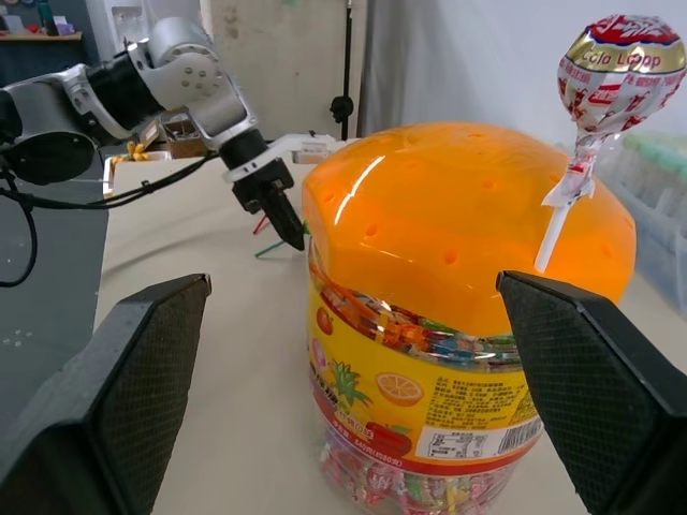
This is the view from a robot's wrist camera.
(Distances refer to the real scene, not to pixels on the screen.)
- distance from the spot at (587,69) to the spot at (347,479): 0.221 metres
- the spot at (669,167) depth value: 0.459 metres
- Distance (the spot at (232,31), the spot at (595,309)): 1.146 metres
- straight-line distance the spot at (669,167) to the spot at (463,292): 0.472 metres
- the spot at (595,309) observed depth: 0.071 metres
